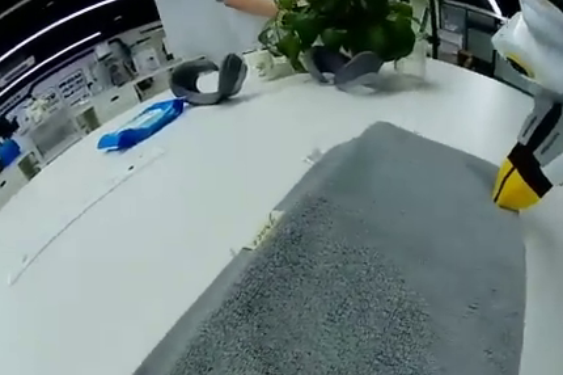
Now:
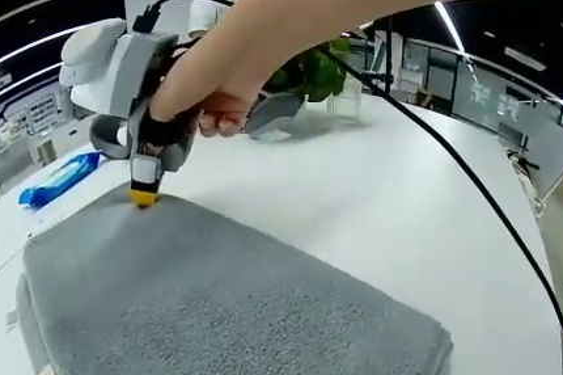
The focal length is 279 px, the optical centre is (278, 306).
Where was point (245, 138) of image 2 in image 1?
[335, 89]
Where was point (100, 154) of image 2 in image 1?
[183, 100]
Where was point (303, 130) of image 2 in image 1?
[380, 86]
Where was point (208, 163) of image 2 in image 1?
[308, 110]
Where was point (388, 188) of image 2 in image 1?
[471, 140]
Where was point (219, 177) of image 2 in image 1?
[330, 118]
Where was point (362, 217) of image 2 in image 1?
hidden
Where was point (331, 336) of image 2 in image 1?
[480, 227]
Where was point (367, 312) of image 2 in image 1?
[494, 217]
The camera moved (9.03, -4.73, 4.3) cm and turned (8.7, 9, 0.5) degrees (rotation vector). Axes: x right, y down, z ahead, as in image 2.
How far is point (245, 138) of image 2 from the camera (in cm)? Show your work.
In image 1: (335, 89)
Lens distortion: too large to triangulate
Depth: about 43.5 cm
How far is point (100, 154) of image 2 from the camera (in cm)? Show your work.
In image 1: (183, 100)
Lens distortion: too large to triangulate
Depth: about 41.4 cm
